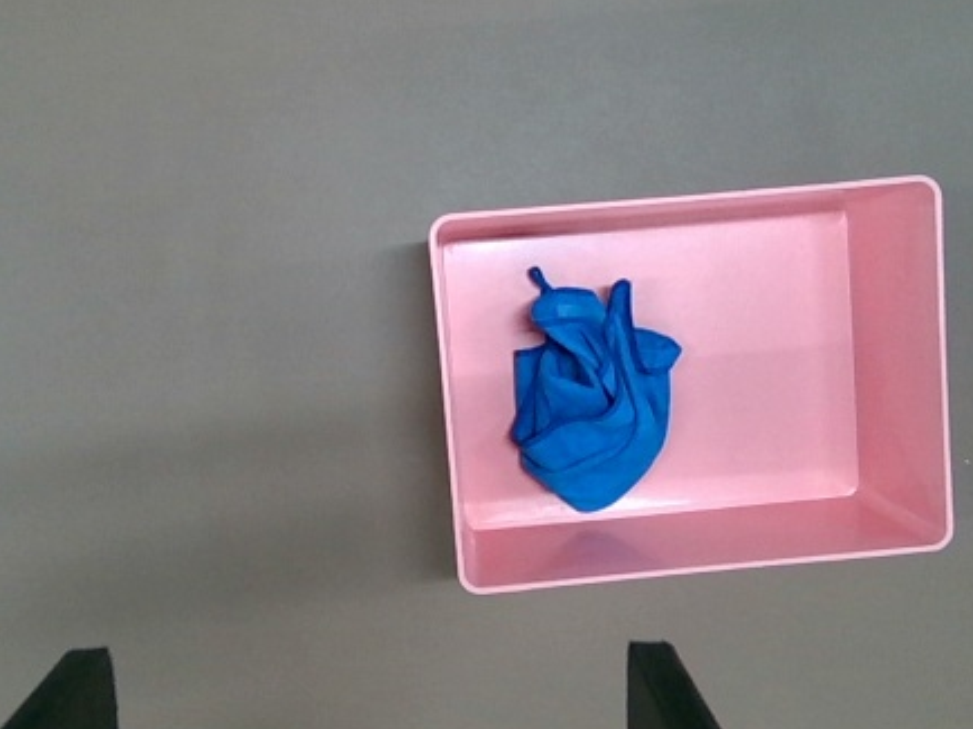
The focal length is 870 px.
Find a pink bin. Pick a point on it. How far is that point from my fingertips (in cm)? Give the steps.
Where the fingertips would meet: at (371, 660), depth ≈ 16.4 cm
Pink bin: at (794, 294), depth ≈ 63.8 cm
Forward = object depth - fingertip depth = 63.8 - 16.4 = 47.4 cm
Right of the fingertips ≈ 28.1 cm
Down from the fingertips ≈ -9.6 cm
Total distance = √(forward² + right² + down²) = √(47.4² + 28.1² + (-9.6)²) = 55.9 cm
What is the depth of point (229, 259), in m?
0.630
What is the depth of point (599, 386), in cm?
59.4
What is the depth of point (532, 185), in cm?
62.9
